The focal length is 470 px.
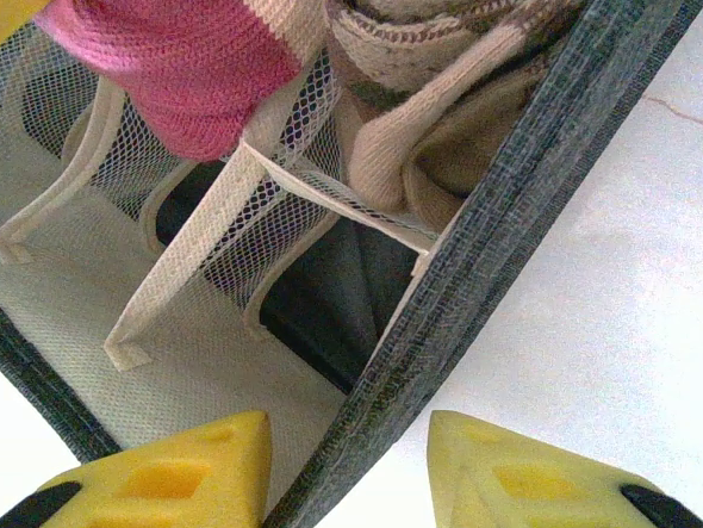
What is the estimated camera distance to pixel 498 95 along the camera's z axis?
77 millimetres

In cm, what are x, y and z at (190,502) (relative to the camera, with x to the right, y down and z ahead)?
(-2.1, 3.1, 5.9)

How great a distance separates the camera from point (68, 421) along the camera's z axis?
0.354 feet

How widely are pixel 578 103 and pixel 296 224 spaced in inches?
4.78

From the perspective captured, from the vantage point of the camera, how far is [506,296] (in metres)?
0.163

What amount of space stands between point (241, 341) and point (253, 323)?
0.053 feet

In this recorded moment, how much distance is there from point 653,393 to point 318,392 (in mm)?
110

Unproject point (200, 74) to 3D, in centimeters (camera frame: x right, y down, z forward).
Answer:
(-3.4, -4.3, 10.5)

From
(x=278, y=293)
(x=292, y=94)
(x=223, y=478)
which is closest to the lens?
(x=223, y=478)

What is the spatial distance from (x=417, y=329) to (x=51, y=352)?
0.101 metres

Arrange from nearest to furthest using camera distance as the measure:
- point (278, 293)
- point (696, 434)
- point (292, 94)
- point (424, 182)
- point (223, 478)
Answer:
point (223, 478), point (424, 182), point (292, 94), point (696, 434), point (278, 293)

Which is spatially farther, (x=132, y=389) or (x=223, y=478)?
(x=132, y=389)

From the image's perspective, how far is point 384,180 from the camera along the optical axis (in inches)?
3.61

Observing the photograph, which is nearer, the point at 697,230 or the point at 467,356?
the point at 697,230

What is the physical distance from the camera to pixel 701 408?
0.139 meters

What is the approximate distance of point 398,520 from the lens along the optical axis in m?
0.179

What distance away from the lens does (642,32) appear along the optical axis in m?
0.073

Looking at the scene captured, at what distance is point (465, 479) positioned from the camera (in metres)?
0.068

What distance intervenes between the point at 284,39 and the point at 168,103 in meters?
0.032

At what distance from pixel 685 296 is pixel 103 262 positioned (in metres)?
0.197

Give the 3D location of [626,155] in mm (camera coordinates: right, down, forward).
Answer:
(87, -34, 148)

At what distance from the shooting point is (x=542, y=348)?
0.518 feet

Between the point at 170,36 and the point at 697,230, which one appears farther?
the point at 697,230
